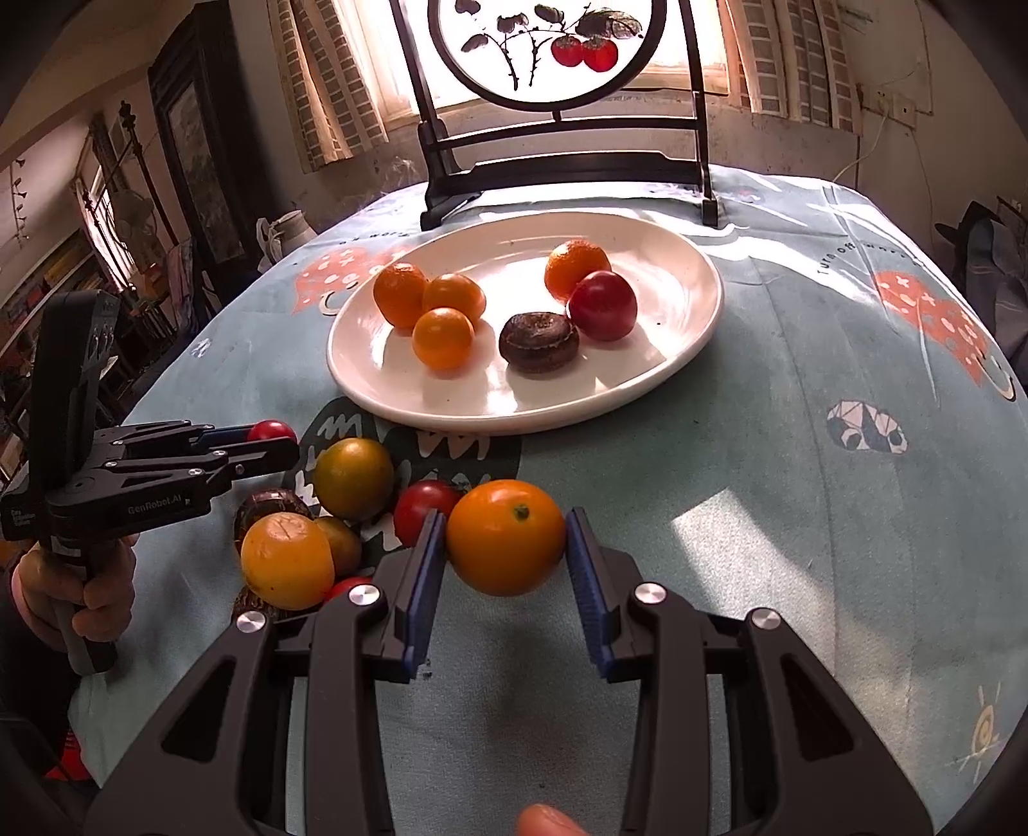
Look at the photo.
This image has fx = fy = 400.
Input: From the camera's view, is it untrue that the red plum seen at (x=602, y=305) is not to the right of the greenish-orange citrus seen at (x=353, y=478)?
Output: yes
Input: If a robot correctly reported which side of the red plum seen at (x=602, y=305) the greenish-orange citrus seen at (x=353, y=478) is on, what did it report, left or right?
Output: left
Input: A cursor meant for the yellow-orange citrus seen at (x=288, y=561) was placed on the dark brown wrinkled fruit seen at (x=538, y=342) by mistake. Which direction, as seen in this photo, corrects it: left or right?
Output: left
